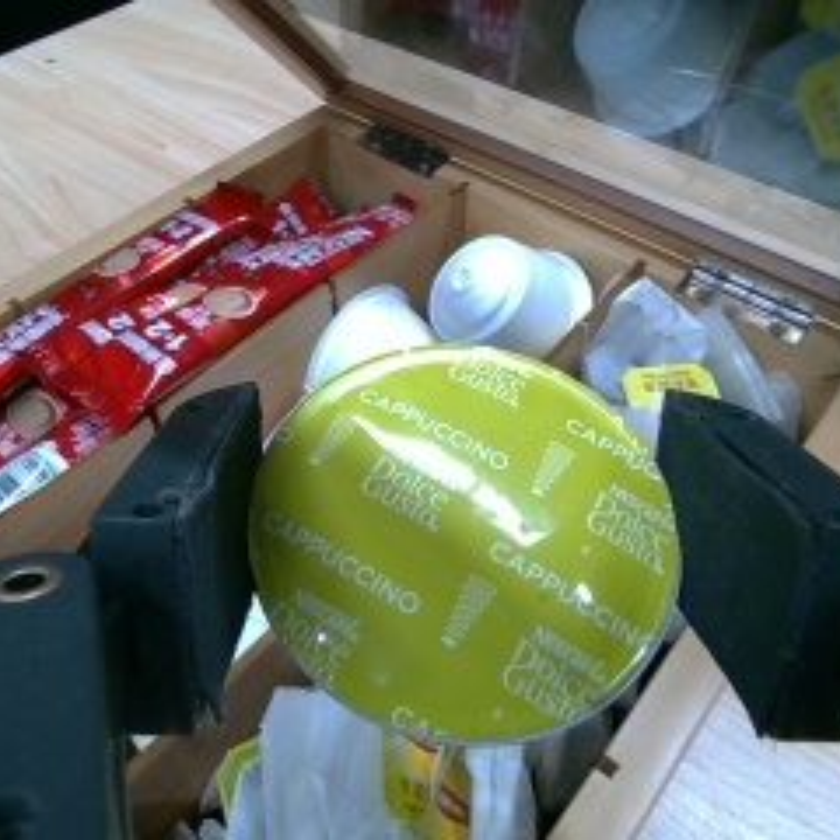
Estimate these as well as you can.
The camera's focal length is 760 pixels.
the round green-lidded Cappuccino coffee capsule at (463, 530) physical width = 1.8 inches
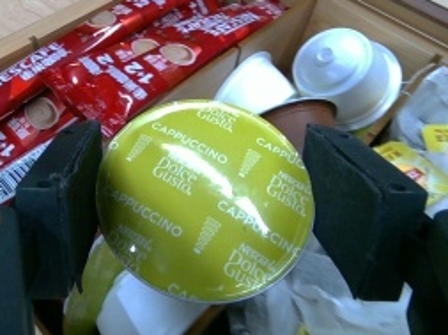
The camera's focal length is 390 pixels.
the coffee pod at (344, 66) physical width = 1.3 inches
